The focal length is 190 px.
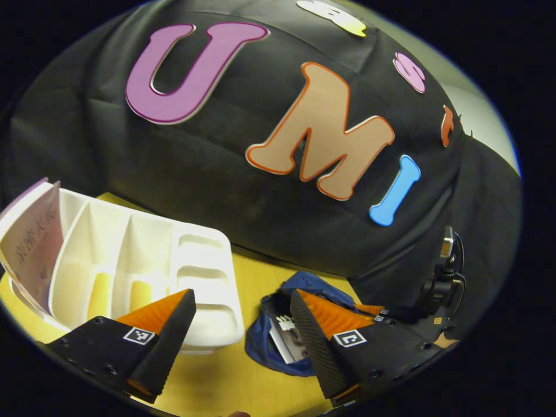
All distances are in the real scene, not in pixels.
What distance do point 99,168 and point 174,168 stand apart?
27.7 cm

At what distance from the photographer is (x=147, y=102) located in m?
0.259

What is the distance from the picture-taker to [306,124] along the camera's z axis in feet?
1.147

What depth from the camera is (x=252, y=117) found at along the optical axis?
32.9 cm

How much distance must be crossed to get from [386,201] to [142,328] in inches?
27.95

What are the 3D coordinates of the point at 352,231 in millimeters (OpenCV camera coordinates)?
(278, 95, 644)

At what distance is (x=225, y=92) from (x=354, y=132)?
30.7cm

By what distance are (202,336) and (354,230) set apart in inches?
24.05

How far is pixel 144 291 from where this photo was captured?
0.276m

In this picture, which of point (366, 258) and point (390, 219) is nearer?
point (390, 219)

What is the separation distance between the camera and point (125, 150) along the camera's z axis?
0.326m

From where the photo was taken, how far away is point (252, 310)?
417 mm

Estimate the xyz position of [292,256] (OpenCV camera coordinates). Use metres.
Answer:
(0.054, 0.194, 0.641)

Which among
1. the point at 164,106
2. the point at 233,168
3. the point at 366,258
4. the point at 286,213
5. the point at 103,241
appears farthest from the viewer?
the point at 366,258

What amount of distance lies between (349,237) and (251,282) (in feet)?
1.324

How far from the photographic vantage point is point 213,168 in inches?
15.32

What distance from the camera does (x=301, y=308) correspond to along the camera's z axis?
11.7 centimetres

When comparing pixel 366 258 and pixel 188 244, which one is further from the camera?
pixel 366 258

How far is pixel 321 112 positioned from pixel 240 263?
0.505 metres

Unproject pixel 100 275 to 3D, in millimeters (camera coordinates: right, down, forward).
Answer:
(-358, 160, 224)

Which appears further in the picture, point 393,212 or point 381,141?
point 393,212

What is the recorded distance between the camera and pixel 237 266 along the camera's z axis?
1.683ft

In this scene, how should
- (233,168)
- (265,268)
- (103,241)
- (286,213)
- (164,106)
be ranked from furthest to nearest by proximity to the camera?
1. (265,268)
2. (286,213)
3. (233,168)
4. (164,106)
5. (103,241)
